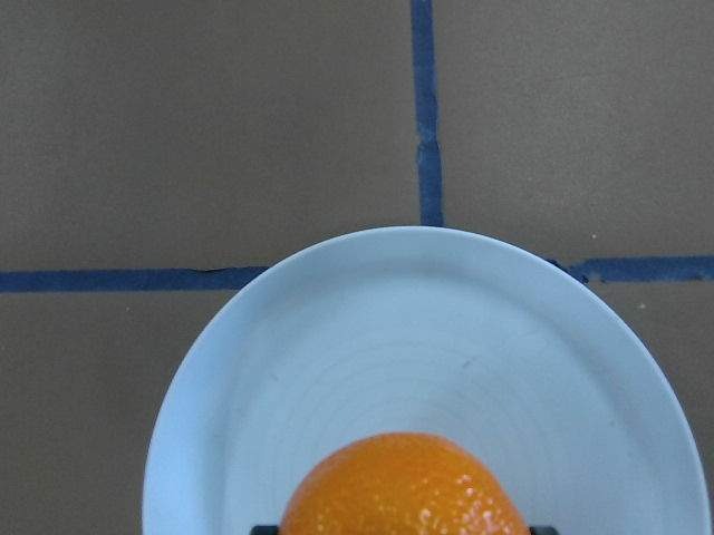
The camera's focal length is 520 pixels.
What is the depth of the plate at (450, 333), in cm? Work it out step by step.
Actual size ~ 17.5 cm
Edges: (173, 381), (666, 381)
Apparent size = 666 - 173 = 493 px
Distance from the camera = focal length * actual size / apparent size = 520 * 17.5 / 493 = 18.5 cm
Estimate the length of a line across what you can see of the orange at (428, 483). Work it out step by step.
Actual size ~ 6.7 cm
Edges: (300, 483), (498, 483)
Apparent size = 498 - 300 = 198 px
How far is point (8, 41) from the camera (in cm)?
26.5
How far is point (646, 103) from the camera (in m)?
0.21
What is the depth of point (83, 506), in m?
0.21
